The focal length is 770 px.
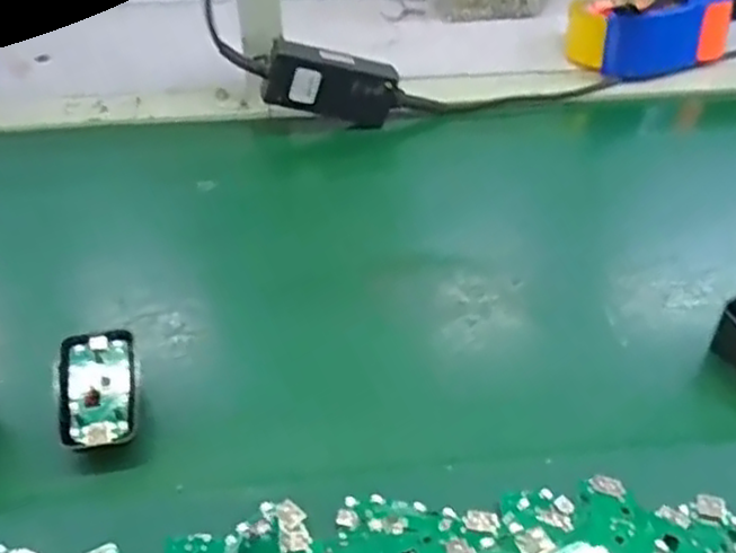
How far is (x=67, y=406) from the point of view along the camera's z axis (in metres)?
0.425

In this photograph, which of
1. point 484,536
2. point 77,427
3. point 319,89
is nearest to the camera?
point 484,536

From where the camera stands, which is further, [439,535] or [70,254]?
[70,254]

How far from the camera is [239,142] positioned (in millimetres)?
701

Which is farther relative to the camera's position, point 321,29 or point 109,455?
point 321,29

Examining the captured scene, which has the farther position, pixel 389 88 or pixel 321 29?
pixel 321 29

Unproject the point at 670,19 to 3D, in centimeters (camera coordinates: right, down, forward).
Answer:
(29.3, -24.8, 74.1)

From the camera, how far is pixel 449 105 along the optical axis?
718 millimetres

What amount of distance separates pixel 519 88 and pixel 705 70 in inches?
8.98

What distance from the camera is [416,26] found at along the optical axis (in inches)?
33.68

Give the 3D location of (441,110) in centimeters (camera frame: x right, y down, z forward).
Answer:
(6.9, -15.8, 72.5)

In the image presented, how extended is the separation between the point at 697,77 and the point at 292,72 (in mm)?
437

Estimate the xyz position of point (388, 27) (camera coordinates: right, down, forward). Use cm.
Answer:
(2.3, -27.8, 85.4)

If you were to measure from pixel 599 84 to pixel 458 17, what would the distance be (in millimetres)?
226

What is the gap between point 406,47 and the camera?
0.819 meters

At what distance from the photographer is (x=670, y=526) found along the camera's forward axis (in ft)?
1.253

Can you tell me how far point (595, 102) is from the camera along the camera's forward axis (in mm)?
747

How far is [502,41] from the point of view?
86.5 cm

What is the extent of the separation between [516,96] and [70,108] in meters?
0.418

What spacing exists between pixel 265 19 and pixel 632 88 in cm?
36.7

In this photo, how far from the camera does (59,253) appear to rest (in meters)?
0.677

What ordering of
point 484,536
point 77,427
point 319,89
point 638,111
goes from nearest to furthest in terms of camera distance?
point 484,536 < point 77,427 < point 319,89 < point 638,111

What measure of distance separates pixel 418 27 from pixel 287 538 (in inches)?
25.12
